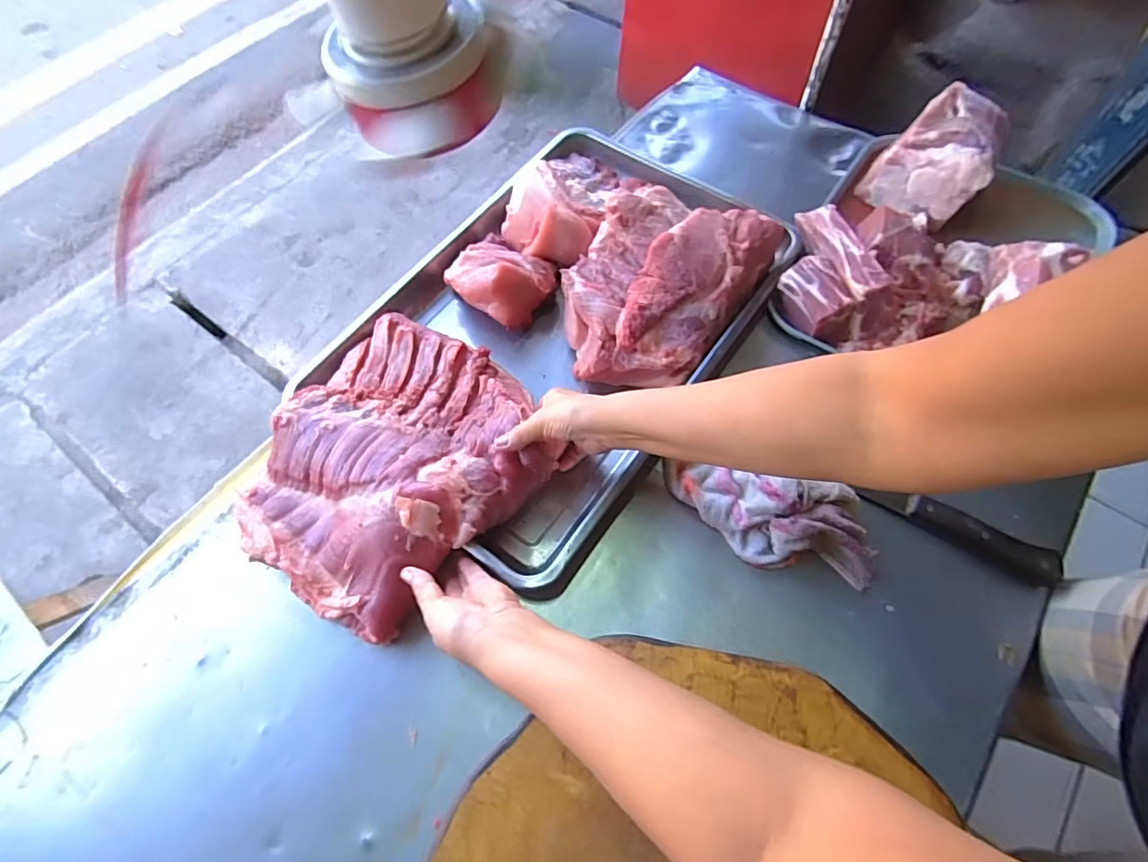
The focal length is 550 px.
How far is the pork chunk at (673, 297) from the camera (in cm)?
67.8
